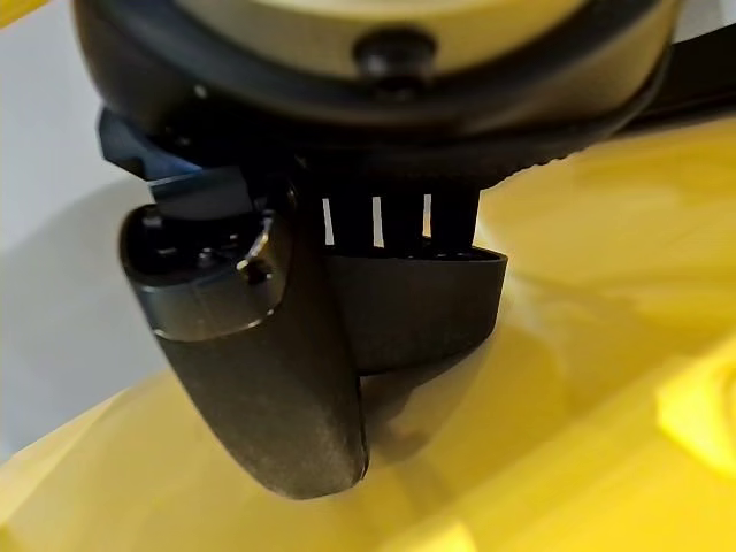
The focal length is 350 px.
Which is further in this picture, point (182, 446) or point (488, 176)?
point (182, 446)

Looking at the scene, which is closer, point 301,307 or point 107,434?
point 301,307

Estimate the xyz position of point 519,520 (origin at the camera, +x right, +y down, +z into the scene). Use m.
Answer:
(0.030, 0.047, 0.070)

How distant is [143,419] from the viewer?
0.18 metres

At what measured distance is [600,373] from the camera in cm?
8.5

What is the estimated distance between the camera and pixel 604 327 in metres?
0.09

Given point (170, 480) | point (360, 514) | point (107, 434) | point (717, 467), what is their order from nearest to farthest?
1. point (717, 467)
2. point (360, 514)
3. point (170, 480)
4. point (107, 434)

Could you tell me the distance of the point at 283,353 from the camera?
0.06 meters

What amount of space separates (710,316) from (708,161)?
9.6 cm

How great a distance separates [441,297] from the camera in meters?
0.10

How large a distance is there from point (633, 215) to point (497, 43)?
0.433 feet

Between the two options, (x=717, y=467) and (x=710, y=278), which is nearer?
(x=717, y=467)

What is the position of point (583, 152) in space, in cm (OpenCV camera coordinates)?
(11.6, -7.3, 18.7)

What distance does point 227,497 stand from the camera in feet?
0.38

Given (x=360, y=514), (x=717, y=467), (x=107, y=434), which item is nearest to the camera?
(x=717, y=467)

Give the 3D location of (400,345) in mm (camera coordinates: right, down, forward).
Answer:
(10, 17, 102)

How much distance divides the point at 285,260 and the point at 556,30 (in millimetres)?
49

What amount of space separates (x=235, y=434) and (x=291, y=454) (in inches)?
0.51

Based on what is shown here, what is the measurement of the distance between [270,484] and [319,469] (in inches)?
0.52

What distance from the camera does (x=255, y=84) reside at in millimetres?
49

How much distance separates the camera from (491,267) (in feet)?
0.34

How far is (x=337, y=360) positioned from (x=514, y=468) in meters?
0.05

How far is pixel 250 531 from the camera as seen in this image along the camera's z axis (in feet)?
0.33
